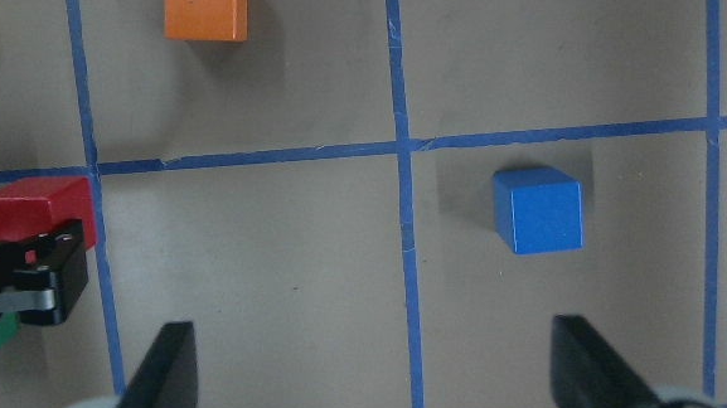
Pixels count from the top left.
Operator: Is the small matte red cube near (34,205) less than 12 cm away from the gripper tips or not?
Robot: no
